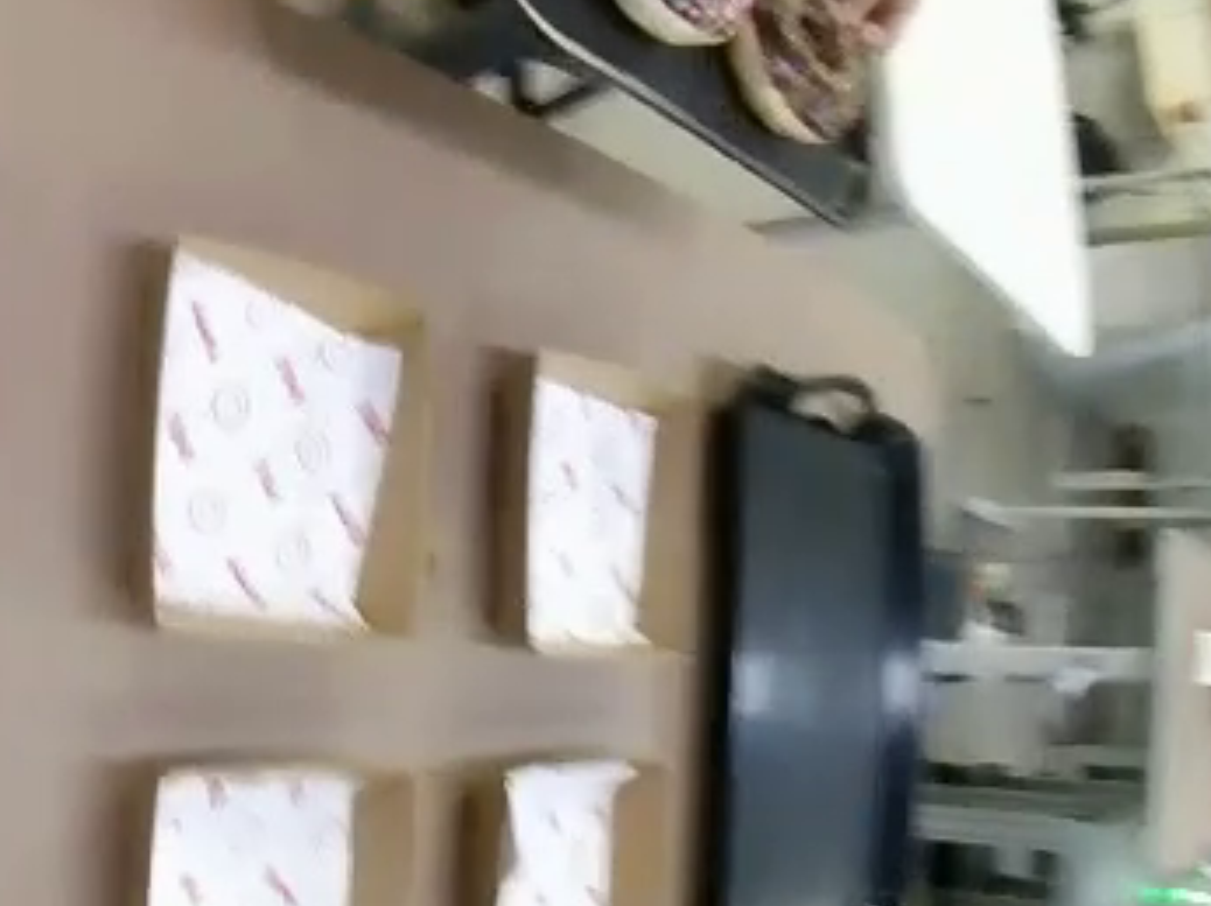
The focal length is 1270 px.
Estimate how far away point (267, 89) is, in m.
0.50
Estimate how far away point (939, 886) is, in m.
2.28
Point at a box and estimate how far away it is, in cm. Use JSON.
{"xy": [292, 365], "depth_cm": 51.5}
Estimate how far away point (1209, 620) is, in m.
2.15
